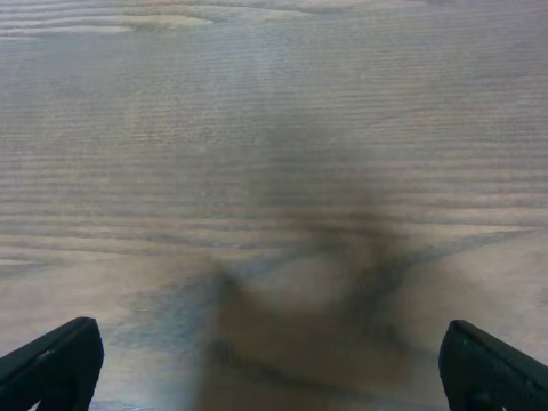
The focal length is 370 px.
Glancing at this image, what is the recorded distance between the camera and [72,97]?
0.814ft

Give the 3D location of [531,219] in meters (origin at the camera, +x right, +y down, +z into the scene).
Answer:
(0.133, 0.007, 0.193)

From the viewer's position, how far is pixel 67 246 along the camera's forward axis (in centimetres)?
20.0

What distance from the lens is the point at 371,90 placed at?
0.237 meters

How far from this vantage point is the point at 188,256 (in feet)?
0.636

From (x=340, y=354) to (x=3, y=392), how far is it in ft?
0.447

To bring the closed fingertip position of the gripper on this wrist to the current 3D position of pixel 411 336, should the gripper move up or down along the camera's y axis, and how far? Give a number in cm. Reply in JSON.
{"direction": "down", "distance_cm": 2.6}

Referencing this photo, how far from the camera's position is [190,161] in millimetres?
220

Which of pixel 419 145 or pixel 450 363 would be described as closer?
pixel 450 363

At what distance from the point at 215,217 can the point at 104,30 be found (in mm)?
186

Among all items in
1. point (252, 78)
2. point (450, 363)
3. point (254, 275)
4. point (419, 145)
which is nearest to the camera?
point (450, 363)

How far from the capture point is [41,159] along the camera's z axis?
227 mm

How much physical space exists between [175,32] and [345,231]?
0.640 ft

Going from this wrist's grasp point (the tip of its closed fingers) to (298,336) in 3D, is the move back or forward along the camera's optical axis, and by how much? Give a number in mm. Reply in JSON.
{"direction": "forward", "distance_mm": 78}

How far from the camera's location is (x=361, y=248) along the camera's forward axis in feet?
0.627

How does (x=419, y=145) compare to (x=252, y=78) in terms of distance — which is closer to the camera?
(x=419, y=145)

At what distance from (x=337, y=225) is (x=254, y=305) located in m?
0.060

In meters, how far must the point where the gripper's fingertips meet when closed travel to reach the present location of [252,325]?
0.085

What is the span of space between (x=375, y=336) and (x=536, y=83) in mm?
190

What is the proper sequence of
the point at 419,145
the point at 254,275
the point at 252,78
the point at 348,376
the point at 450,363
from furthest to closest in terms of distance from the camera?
1. the point at 252,78
2. the point at 419,145
3. the point at 254,275
4. the point at 348,376
5. the point at 450,363

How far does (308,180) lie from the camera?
0.210 m

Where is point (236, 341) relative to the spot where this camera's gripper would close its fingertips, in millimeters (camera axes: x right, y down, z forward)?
(-15, 30, 79)

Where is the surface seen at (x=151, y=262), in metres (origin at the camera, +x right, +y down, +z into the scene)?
(-0.065, 0.030, 0.194)

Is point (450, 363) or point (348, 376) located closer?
point (450, 363)

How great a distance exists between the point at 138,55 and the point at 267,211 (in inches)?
6.18

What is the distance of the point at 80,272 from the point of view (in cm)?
19.3

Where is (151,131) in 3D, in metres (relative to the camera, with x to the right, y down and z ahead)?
(-0.077, -0.046, 0.232)
